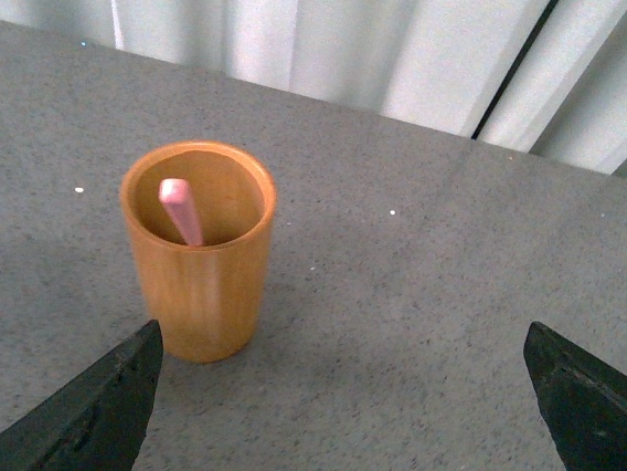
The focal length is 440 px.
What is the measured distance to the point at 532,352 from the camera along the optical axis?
0.10 m

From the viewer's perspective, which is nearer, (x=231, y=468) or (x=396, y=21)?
(x=231, y=468)

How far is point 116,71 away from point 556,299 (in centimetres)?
51.1

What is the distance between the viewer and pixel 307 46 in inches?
19.07

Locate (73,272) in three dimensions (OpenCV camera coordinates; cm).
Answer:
(-17.8, 2.7, 31.9)

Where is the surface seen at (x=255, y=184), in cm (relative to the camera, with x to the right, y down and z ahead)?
(-3.2, -2.8, 24.2)

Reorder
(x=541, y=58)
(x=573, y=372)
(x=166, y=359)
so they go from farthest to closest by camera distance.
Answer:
(x=541, y=58) > (x=166, y=359) > (x=573, y=372)

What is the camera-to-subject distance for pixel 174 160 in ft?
0.79

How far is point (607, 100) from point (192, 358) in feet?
1.70

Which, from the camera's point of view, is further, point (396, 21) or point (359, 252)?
point (396, 21)

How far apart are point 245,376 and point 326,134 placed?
0.29 meters

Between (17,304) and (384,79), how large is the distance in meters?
0.43

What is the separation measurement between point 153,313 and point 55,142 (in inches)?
9.60

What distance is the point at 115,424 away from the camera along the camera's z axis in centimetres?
7.8

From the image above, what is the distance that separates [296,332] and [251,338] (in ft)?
0.11

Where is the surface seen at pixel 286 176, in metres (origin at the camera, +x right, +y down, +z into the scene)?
(-0.027, -0.058, 0.430)

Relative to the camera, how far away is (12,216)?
13.41 inches

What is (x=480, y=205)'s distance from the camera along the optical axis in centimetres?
45.8

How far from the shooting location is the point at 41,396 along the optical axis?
262 millimetres

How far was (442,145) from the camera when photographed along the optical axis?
20.18 inches

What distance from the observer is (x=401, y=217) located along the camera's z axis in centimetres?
42.4

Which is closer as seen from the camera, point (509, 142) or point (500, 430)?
point (500, 430)

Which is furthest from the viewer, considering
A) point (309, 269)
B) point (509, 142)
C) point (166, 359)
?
point (509, 142)
